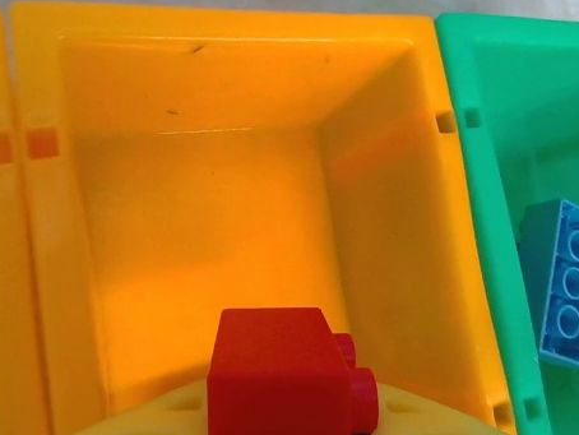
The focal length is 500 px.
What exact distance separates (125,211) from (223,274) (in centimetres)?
4.5

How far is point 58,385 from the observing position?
0.352 feet

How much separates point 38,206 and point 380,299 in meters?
0.12

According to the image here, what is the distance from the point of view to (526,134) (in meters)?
0.26

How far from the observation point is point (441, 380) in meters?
0.16

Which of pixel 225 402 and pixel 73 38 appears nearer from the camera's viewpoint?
pixel 225 402

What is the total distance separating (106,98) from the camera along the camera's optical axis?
15.4cm

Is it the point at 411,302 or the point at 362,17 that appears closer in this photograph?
the point at 362,17

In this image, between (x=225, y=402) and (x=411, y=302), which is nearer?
(x=225, y=402)

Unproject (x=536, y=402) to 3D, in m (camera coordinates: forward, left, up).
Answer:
(0.147, -0.073, -0.055)

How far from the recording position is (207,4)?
217 mm

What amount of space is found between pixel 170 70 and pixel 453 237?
0.10m

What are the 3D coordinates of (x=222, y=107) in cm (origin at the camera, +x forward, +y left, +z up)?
(18.2, 2.4, 4.0)

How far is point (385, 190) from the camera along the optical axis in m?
0.18

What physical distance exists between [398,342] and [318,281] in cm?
4.6

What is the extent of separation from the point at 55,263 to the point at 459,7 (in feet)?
0.80

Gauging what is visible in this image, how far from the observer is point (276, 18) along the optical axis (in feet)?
0.46

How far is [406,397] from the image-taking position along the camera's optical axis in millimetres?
82

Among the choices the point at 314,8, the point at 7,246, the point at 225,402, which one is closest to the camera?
the point at 225,402

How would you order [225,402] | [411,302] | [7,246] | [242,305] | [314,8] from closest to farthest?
[225,402], [7,246], [411,302], [242,305], [314,8]

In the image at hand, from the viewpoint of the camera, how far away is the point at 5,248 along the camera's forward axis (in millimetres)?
108

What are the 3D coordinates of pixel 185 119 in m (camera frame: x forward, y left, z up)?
(0.187, 0.039, 0.036)

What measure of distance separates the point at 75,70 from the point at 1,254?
0.173 feet
